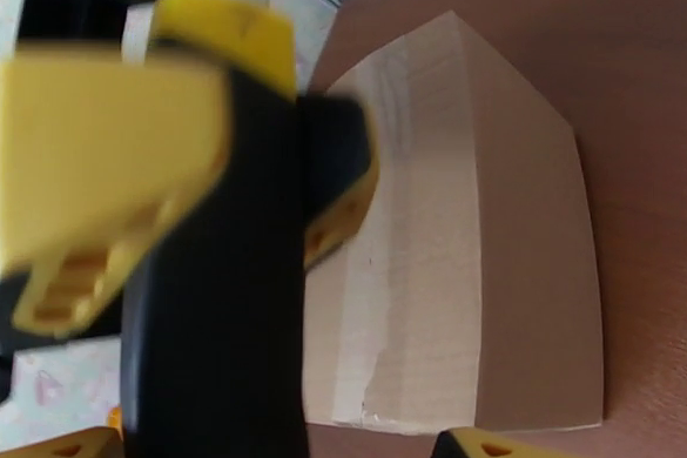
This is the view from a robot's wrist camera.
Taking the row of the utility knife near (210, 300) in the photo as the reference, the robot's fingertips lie below it.
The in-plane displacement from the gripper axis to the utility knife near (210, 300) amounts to 0.6 in to the left and 1.3 in up.
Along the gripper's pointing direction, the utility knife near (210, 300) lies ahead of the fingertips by 0.3 in.
